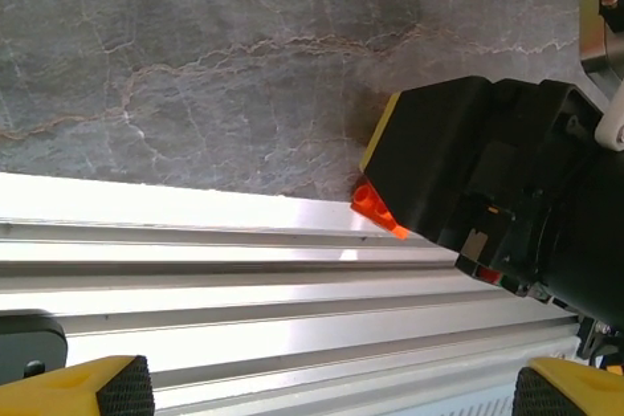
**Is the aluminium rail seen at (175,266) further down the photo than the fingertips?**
No.

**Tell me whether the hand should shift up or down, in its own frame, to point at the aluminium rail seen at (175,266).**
Down.

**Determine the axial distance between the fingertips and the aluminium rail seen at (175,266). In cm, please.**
10.5 cm.

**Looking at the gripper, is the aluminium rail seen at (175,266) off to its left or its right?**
Left.

